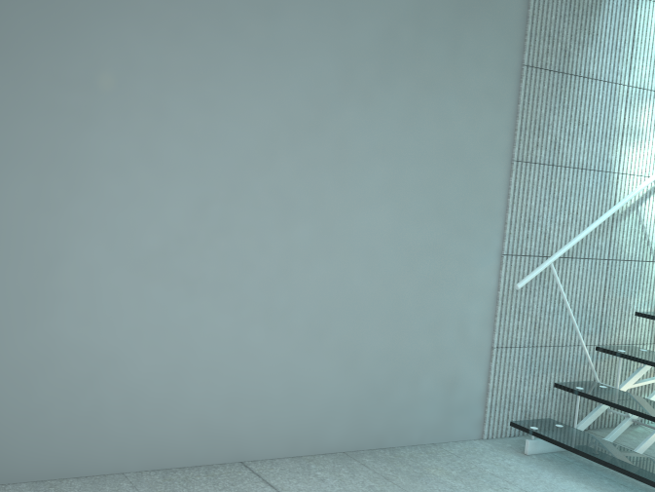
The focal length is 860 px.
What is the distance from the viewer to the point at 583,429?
3762 mm

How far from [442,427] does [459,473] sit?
382 millimetres

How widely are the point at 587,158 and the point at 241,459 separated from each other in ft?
6.66

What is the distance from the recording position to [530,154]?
3.73m

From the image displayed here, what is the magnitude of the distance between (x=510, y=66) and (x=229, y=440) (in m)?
1.90

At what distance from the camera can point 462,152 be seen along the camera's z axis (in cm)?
355

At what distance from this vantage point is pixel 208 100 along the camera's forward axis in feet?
9.68

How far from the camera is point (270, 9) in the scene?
3.03 m

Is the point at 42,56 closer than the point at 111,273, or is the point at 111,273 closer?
the point at 42,56

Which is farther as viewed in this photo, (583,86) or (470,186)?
(583,86)

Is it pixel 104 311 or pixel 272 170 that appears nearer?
pixel 104 311

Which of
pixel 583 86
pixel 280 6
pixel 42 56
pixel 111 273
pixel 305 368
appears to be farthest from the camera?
pixel 583 86

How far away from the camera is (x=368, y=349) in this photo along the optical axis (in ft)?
11.2

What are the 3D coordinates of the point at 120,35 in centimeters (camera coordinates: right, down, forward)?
(-67, -68, 277)

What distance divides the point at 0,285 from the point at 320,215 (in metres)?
1.16

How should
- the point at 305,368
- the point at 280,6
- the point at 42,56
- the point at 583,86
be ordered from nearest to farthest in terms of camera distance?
the point at 42,56, the point at 280,6, the point at 305,368, the point at 583,86

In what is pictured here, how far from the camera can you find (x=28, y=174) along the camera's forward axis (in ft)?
8.78

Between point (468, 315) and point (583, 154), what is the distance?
0.92 meters

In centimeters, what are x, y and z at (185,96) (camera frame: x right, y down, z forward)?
(-48, -51, 291)

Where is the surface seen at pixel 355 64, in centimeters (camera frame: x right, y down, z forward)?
(11, -68, 324)

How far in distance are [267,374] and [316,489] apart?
1.51 ft

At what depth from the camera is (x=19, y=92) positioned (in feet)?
8.64

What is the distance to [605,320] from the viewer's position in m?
4.09
